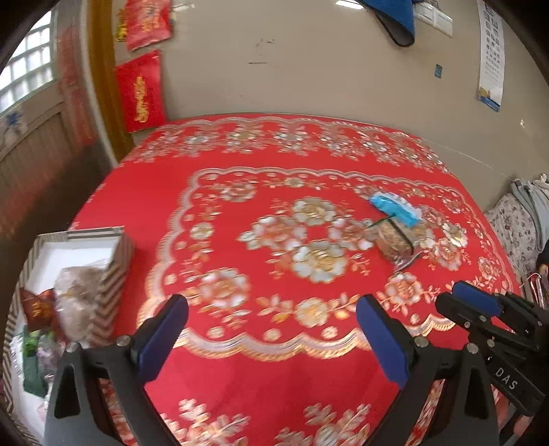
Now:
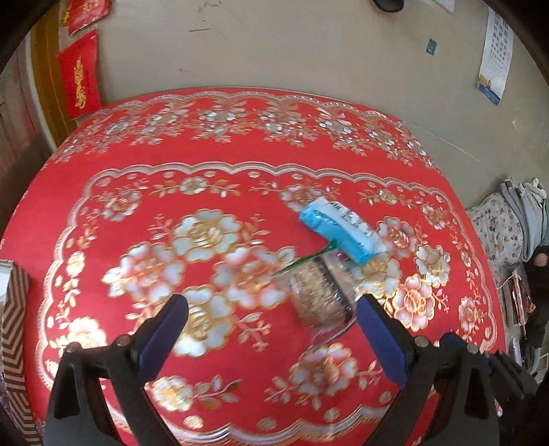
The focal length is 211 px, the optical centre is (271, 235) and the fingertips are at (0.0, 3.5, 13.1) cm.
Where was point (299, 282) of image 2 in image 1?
[383, 232]
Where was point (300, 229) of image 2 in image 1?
[371, 208]
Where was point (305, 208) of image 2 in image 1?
[371, 197]
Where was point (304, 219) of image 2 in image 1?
[373, 202]
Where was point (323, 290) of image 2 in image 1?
[397, 236]
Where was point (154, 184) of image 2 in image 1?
[263, 180]
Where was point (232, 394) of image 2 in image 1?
[354, 305]
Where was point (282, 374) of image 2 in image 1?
[381, 289]
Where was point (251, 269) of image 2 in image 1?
[350, 230]
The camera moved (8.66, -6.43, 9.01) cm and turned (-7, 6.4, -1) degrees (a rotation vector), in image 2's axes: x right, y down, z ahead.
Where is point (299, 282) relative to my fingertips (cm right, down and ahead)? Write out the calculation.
Same point in image 1: (383, 232)
Lens distortion: significant, but it mostly cancels in the depth
Corrected for the turn = (383, 232) rotated by (7, -6.4, 1) degrees = (355, 209)
Shift in y = 209 - 282 = -73 px
Pixels from centre = 209 - 235 = -26 px
Depth = (focal length × move down - pixels from centre × move ahead) / shift = (211 × (-6.43) - (-26) × 9.01) / (-73) = (-1356.73 - (-234.26)) / (-73) = -1122.47 / (-73) = 15.4 cm
Right of the camera = (x - centre x) × depth / focal length = (299 - 271) × 15.4 / 211 = 2.0 cm
Down from the camera = (y - centre y) × depth / focal length = (282 - 235) × 15.4 / 211 = 3.4 cm
Offset = (right, down, depth) - fingertips = (2.0, 3.4, 15.4) - (0.0, 3.5, 13.1) = (2.0, -0.1, 2.3) cm
Between the fingers? no
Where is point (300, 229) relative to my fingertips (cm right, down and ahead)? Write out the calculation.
Same point in image 1: (371, 208)
Lens distortion: too large to triangulate
Estimated depth ≈ 19.7 cm
Right of the camera ≈ 2.8 cm
Down from the camera ≈ -0.7 cm
Offset = (right, down, depth) - fingertips = (2.8, -0.7, 19.7) - (0.0, 3.5, 13.1) = (2.8, -4.2, 6.6) cm
Between the fingers? no
